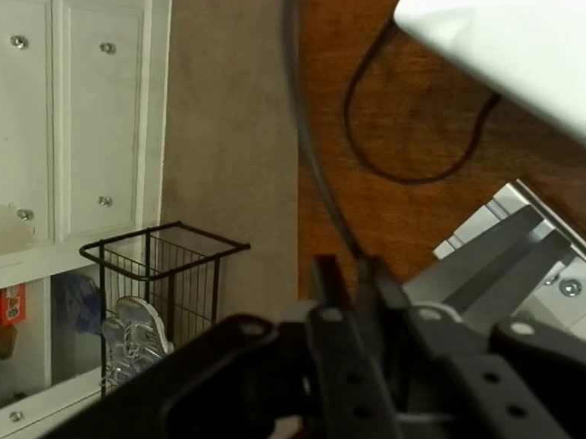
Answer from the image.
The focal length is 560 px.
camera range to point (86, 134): 1553 mm
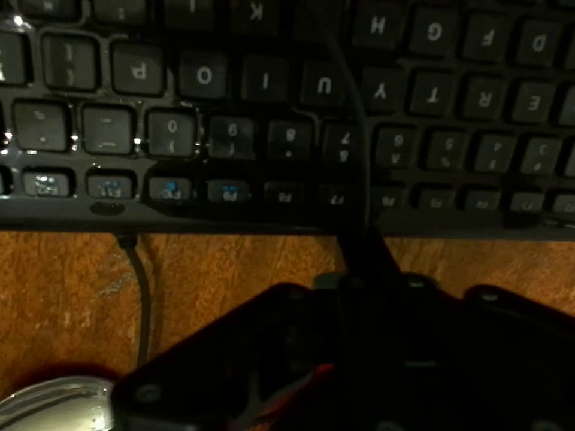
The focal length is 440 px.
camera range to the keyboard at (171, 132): 137 mm
